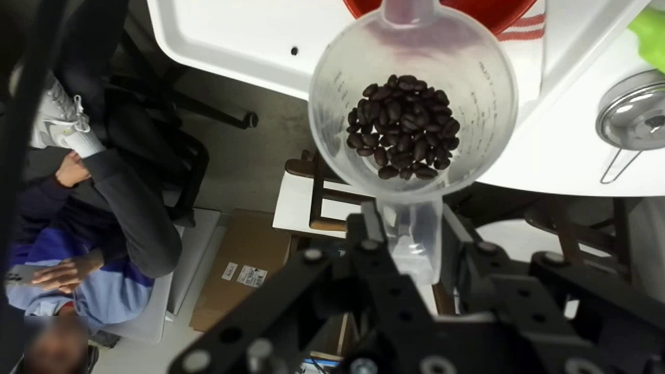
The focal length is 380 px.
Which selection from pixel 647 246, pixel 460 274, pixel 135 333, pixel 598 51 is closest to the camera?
pixel 460 274

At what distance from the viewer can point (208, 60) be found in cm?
46.7

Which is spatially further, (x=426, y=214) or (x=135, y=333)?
(x=135, y=333)

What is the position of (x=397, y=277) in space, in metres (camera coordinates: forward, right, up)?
(0.105, 0.018, -0.025)

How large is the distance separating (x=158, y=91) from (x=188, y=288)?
4.307ft

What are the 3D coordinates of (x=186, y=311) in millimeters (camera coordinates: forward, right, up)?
(2255, -859, -737)

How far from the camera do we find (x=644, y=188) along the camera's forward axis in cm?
52.6

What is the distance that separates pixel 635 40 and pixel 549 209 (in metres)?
0.991

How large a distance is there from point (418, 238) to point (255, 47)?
0.373 meters

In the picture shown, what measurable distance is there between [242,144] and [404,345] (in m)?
1.867

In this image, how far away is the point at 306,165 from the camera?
1226mm

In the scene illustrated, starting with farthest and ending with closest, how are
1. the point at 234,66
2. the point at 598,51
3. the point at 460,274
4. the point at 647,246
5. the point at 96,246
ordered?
1. the point at 96,246
2. the point at 647,246
3. the point at 234,66
4. the point at 598,51
5. the point at 460,274

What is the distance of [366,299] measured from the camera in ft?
0.347

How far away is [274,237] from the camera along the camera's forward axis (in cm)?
241.5

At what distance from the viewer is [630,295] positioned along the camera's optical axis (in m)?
0.105

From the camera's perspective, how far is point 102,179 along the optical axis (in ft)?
3.030

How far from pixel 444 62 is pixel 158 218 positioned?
1.077 meters

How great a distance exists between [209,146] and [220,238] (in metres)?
0.778

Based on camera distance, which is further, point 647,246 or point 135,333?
point 135,333

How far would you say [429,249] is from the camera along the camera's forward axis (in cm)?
15.8

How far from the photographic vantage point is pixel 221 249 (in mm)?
2415

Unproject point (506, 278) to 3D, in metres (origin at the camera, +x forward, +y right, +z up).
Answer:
(0.105, 0.048, -0.025)

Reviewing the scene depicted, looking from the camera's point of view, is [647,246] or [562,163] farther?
[647,246]
